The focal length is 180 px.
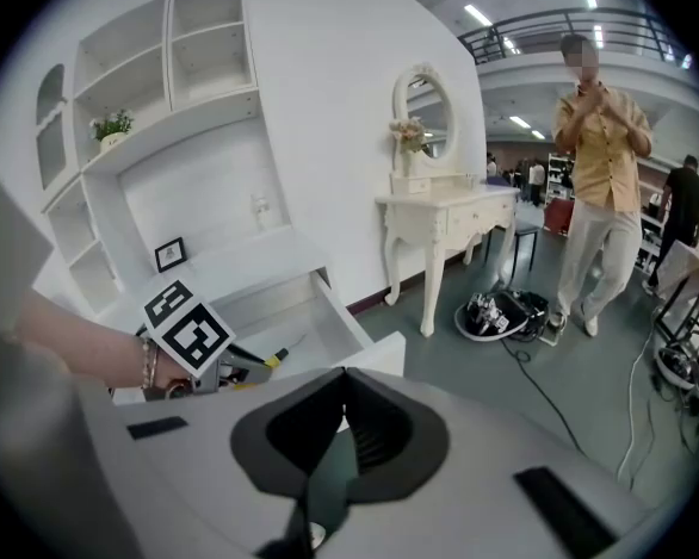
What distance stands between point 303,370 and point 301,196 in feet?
2.553

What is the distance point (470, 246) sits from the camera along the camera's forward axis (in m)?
1.623

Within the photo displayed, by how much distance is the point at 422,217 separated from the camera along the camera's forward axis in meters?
0.770

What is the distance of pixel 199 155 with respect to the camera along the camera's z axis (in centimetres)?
53.2

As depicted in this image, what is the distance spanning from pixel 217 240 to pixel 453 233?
1095mm

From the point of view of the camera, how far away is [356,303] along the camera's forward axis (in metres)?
1.265

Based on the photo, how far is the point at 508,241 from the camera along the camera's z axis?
3.811 feet

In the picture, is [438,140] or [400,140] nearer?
[400,140]

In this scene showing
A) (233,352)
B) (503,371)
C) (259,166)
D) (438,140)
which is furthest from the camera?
(438,140)

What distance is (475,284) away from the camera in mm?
1393

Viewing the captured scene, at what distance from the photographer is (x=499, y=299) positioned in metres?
1.008

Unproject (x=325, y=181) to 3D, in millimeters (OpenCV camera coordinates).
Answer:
(-123, -491, 831)

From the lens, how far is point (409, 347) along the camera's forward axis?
1.016 meters

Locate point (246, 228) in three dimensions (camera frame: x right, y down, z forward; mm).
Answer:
(-479, -238, 750)

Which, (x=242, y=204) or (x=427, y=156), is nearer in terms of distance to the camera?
(x=242, y=204)

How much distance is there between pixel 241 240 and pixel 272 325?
0.393 metres

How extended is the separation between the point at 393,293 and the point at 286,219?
0.903m

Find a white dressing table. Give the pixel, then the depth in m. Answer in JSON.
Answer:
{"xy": [447, 217], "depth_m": 0.708}

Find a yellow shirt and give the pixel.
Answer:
[605,140]
